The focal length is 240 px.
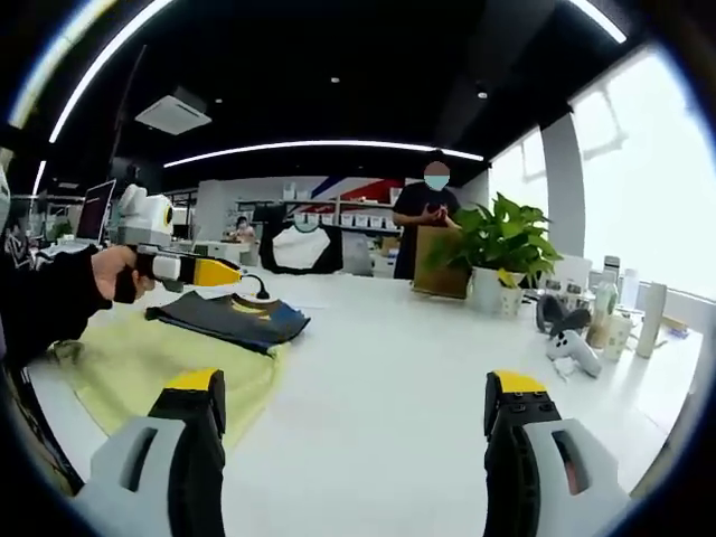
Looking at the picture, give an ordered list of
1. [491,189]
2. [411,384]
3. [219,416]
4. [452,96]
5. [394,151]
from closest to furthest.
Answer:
[219,416] → [411,384] → [452,96] → [491,189] → [394,151]

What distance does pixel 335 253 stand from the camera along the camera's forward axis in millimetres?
1229

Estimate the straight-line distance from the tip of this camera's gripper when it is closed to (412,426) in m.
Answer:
0.121

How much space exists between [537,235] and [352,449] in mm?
654

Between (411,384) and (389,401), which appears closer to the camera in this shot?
(389,401)

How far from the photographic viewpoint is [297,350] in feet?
1.094

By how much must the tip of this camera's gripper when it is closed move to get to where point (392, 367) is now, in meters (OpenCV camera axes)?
(0.040, 0.084, 0.180)

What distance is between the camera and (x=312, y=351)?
0.337 m

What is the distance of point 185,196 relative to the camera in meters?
5.248

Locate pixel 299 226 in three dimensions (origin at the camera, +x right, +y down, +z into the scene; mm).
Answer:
(-320, -234, 1305)

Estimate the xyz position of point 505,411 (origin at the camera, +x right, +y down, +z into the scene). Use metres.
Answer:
(0.057, 0.054, 0.064)

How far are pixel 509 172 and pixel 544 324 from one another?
353.2 cm

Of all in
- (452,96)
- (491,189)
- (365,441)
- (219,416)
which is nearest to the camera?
(219,416)

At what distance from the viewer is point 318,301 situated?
0.630 meters

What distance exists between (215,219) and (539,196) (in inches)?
266.98

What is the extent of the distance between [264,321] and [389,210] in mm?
4956

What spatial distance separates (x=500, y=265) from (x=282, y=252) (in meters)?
1.036

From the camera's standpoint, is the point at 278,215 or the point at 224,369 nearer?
the point at 224,369

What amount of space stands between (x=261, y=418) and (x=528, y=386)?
0.215 m

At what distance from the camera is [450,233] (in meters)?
0.793

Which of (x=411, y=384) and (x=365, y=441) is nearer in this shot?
(x=365, y=441)

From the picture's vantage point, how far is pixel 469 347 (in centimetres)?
37.5

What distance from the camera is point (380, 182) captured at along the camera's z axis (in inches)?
204.80

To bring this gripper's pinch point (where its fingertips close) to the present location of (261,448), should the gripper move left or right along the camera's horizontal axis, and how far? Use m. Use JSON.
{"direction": "left", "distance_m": 0.089}

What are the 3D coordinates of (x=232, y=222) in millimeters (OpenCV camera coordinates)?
(-3151, -1165, 5377)

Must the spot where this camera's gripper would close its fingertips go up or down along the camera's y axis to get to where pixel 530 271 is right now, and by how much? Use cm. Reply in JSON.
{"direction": "up", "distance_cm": 4.5}

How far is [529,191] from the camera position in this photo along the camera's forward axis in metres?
2.408
